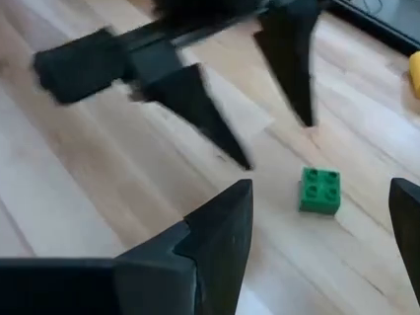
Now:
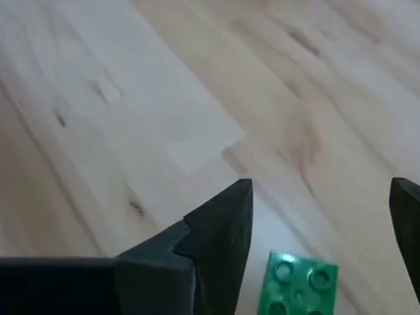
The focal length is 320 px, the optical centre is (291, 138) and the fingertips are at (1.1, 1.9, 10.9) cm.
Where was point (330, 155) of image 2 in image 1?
[326, 130]
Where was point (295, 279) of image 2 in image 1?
[319, 177]
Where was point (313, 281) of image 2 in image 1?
[328, 177]
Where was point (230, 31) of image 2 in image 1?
[256, 65]
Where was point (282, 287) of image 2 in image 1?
[313, 180]
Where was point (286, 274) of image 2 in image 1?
[314, 175]
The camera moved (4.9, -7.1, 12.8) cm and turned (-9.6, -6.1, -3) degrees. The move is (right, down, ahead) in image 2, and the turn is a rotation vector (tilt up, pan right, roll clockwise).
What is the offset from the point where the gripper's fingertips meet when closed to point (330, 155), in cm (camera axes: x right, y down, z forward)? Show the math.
Match in image 1: (326, 130)
Lens distortion: small
Corrected for the turn = (326, 130) rotated by (9.6, 6.1, 3) degrees = (364, 78)
Parallax in y = 78 - 155 = -77 px
Pixels from centre = 78 - 138 = -60 px
Depth = (focal length * move down - pixels from centre * move ahead) / parallax = (320 * (-7.1) - (-60) * 12.8) / (-77) = (-2272 - (-768)) / (-77) = -1504 / (-77) = 19.5 cm
Right of the camera = (x - centre x) * depth / focal length = (330 - 291) * 19.5 / 320 = 2.4 cm
Down from the camera = (y - centre y) * depth / focal length = (155 - 138) * 19.5 / 320 = 1.0 cm
From the fingertips = (right, down, depth) - fingertips = (2.4, 1.0, 19.5) - (1.1, 1.9, 10.9) = (1.3, -0.9, 8.6) cm
Would the fingertips close on that exact spot? no
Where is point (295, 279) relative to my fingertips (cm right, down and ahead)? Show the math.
Match in image 1: (319, 177)
Lens distortion: small
Corrected for the turn = (319, 177) rotated by (9.6, 6.1, 3) degrees = (353, 126)
Parallax in y = 126 - 279 = -153 px
Pixels from centre = 126 - 138 = -12 px
Depth = (focal length * move down - pixels from centre * move ahead) / parallax = (320 * (-7.1) - (-12) * 12.8) / (-153) = (-2272 - (-153.6)) / (-153) = -2118.4 / (-153) = 13.8 cm
Right of the camera = (x - centre x) * depth / focal length = (295 - 291) * 13.8 / 320 = 0.2 cm
Down from the camera = (y - centre y) * depth / focal length = (279 - 138) * 13.8 / 320 = 6.1 cm
From the fingertips = (right, down, depth) - fingertips = (0.2, 6.1, 13.8) - (1.1, 1.9, 10.9) = (-0.9, 4.2, 2.9) cm
Would the fingertips close on that exact spot? no
